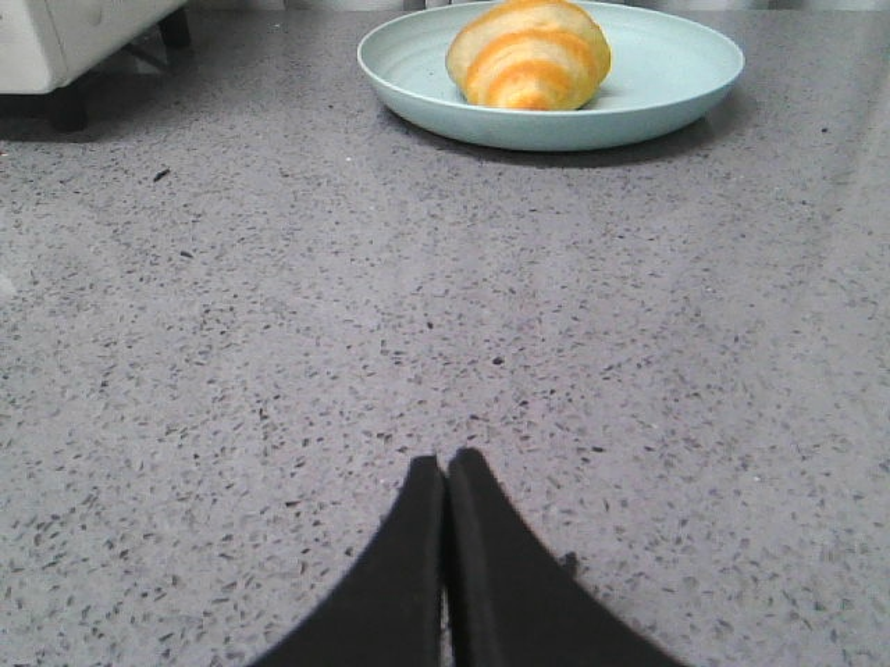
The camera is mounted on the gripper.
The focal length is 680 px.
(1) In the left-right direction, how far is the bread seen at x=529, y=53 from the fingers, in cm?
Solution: Should be 4.0 cm to the right.
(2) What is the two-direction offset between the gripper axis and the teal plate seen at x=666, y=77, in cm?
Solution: It's 12.6 cm to the right and 6.3 cm up.
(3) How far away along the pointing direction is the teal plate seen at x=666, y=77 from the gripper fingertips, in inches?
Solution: Around 12.2 in to go.
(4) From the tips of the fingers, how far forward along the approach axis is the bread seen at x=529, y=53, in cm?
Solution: About 24.8 cm.
